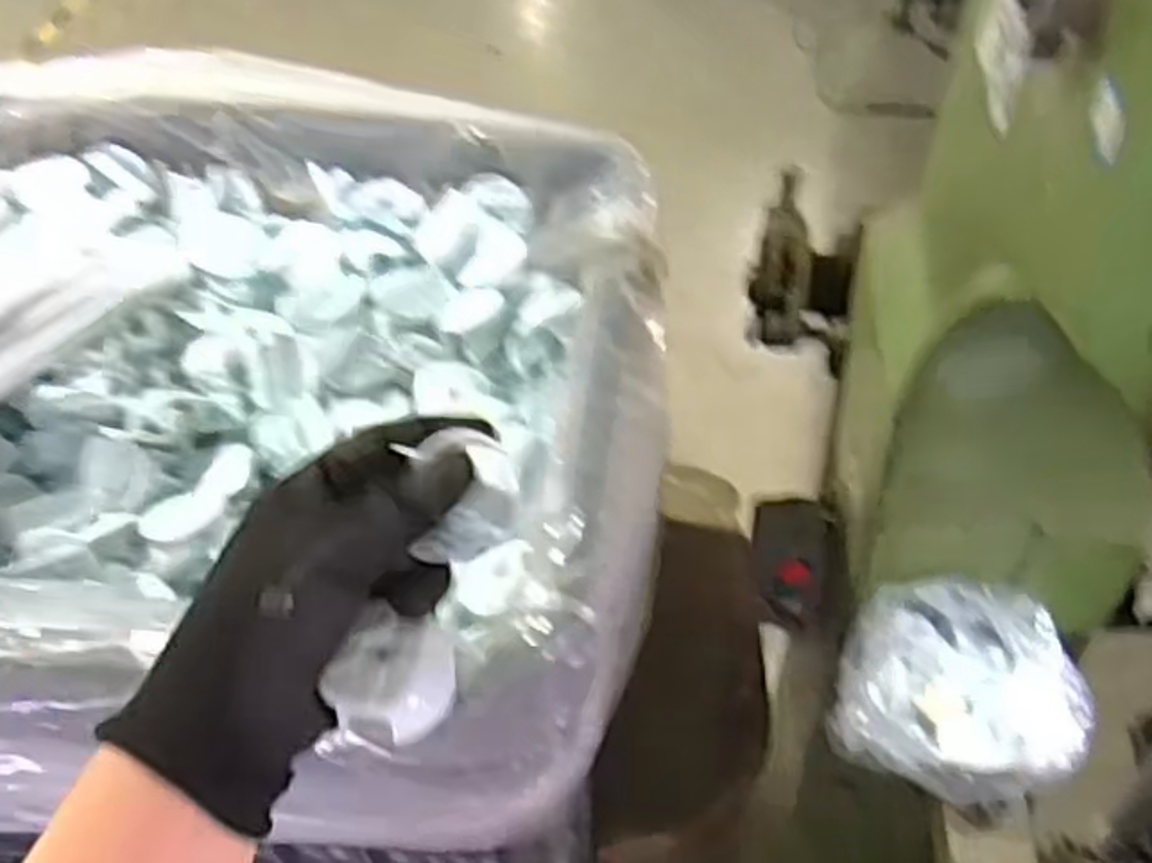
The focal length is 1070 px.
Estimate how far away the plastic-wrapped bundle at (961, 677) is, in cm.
61.3
